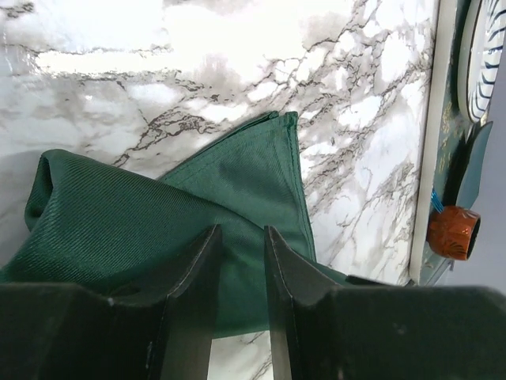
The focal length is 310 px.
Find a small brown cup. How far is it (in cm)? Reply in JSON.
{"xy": [452, 233], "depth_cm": 43.8}
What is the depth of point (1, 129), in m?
0.098
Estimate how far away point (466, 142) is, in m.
0.537
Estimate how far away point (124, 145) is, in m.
0.127
